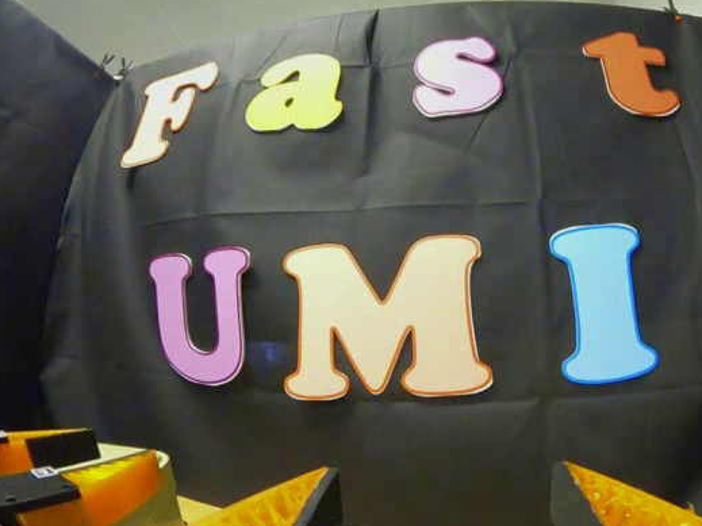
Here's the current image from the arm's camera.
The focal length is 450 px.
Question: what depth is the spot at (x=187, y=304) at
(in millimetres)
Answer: 858 millimetres.

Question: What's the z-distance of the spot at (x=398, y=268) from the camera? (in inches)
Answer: 29.7 inches.

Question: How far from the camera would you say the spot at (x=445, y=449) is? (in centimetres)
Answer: 65.3 centimetres.

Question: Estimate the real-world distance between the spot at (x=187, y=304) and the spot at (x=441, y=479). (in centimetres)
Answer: 62.3 centimetres.

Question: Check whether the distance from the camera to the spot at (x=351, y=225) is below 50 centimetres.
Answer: No.

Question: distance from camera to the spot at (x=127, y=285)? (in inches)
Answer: 36.5 inches.

